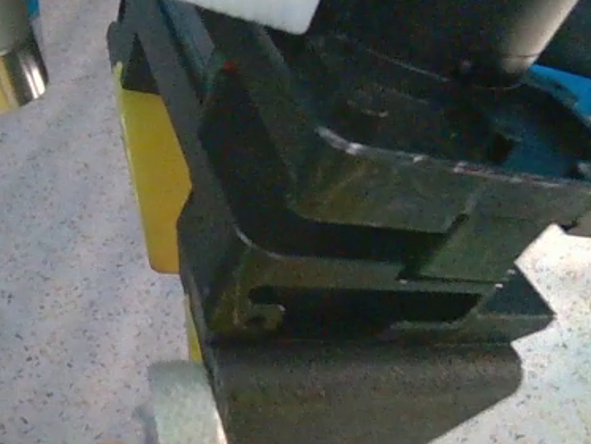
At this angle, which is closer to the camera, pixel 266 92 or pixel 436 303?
pixel 266 92

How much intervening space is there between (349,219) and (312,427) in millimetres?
40

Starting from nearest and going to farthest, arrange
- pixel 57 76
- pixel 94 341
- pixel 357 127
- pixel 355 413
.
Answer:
1. pixel 357 127
2. pixel 355 413
3. pixel 94 341
4. pixel 57 76

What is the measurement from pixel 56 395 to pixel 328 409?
0.852ft

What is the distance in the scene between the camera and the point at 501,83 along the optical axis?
9.7 centimetres

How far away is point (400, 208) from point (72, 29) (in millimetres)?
504

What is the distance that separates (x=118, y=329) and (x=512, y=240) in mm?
291

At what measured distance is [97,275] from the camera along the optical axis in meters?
0.360

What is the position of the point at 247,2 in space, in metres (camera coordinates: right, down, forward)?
(-0.006, -0.027, 0.077)

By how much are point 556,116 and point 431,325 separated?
0.123ft

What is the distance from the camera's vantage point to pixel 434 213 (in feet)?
0.250

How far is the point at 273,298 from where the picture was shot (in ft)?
0.272

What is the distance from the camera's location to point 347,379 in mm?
92

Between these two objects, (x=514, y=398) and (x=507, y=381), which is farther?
(x=514, y=398)

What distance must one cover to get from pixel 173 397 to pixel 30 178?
0.357 metres

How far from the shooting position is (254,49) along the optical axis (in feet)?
0.262

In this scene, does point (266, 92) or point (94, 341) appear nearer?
point (266, 92)

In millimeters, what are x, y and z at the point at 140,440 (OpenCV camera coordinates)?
(-79, 111, 303)

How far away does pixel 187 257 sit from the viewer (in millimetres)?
88

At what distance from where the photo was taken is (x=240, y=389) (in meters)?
0.083

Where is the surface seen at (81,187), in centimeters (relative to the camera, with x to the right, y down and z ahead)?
(-14.3, -2.3, 40.1)

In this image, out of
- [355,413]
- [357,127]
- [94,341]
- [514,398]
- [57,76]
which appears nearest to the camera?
[357,127]

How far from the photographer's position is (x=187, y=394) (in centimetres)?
8.4
